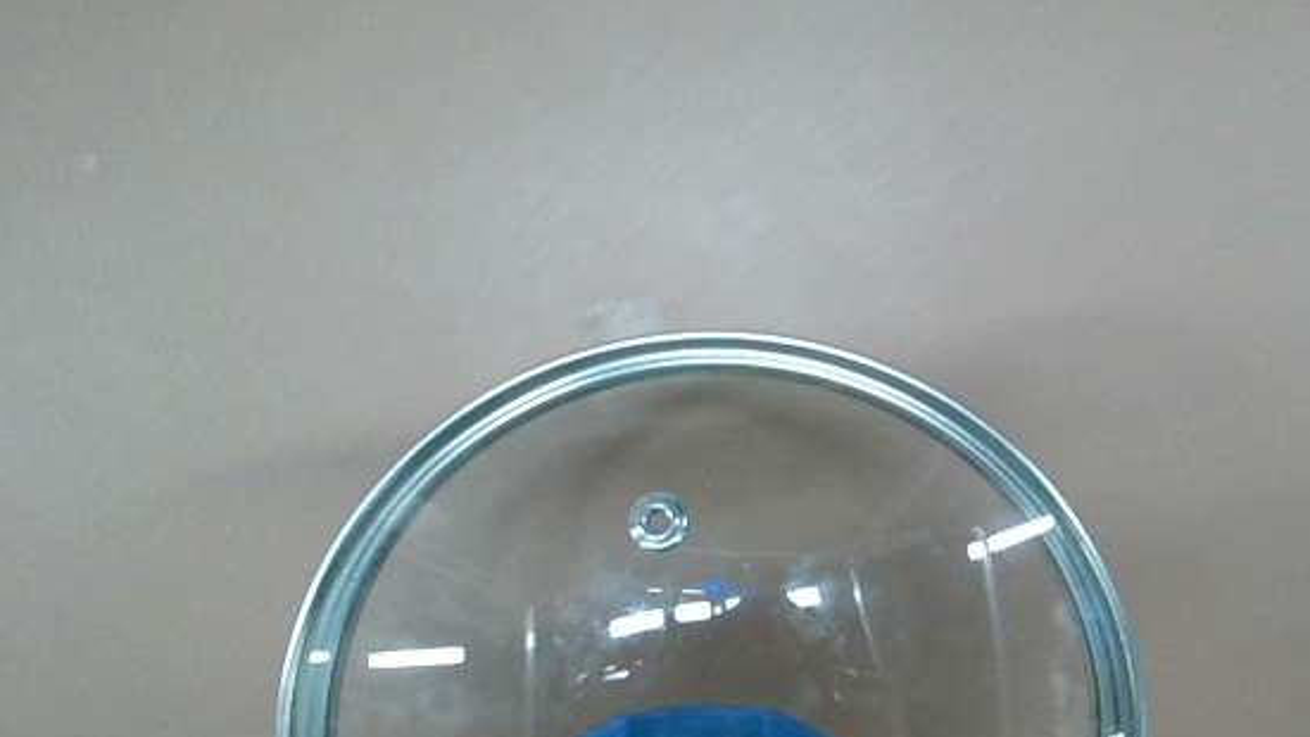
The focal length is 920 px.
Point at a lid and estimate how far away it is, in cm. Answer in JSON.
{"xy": [671, 519], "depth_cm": 26.6}
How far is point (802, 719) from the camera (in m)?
0.261
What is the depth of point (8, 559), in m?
0.272
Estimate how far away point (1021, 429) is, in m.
0.275
